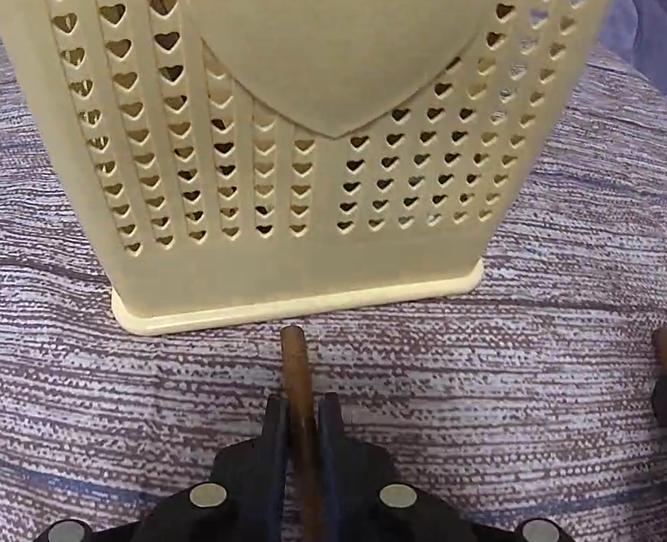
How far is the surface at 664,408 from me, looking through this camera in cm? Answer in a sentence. The surface at 664,408 sits about 13.1 centimeters away.
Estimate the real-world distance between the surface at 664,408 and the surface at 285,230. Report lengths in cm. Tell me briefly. approx 14.7 centimeters
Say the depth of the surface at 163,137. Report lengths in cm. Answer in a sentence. It's 8.8 centimeters away.
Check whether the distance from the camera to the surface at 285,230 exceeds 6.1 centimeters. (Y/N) Y
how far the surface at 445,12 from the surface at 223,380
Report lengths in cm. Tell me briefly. Straight line: 11.3 centimeters.
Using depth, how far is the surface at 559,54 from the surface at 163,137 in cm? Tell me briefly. approx 9.2 centimeters
